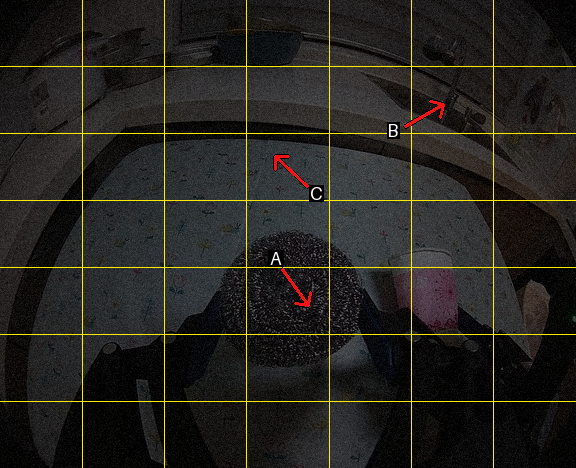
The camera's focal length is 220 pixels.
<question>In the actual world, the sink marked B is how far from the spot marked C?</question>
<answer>Around 82.0cm</answer>
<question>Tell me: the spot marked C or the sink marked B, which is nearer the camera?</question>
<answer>The spot marked C</answer>
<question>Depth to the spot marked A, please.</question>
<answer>Around 10.0cm</answer>
